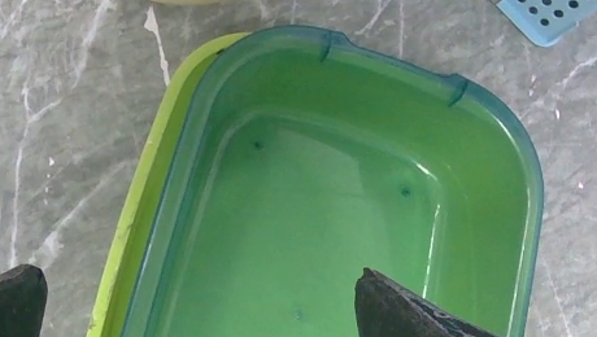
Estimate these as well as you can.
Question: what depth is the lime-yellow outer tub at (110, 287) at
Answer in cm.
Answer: About 31.9cm.

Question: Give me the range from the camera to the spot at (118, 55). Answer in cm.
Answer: About 43.0cm.

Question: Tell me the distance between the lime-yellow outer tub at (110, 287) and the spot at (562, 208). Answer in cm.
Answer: About 40.1cm.

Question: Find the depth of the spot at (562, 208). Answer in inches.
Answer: About 20.7in.

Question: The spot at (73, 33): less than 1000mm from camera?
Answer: Yes.

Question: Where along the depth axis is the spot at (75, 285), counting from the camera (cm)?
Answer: About 38.8cm.

